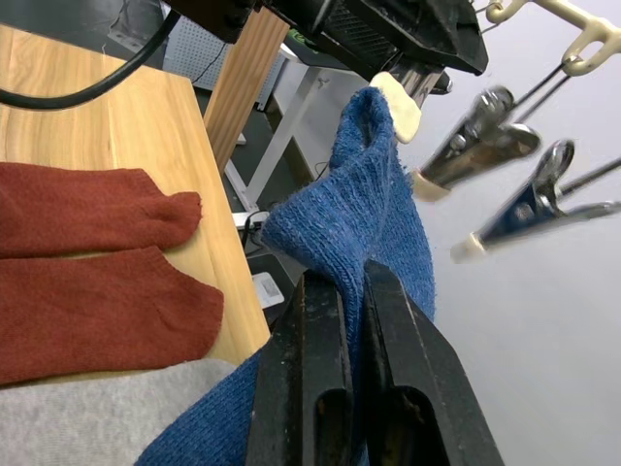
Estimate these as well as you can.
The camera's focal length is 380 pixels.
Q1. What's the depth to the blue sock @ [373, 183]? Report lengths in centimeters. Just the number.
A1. 10.2

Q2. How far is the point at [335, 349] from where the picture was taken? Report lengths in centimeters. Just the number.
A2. 6.4

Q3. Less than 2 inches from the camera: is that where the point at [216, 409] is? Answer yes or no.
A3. no

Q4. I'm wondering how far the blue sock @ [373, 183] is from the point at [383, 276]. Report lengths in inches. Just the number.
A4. 1.2

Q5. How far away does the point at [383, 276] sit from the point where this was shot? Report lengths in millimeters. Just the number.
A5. 80

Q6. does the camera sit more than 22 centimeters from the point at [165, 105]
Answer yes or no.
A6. yes

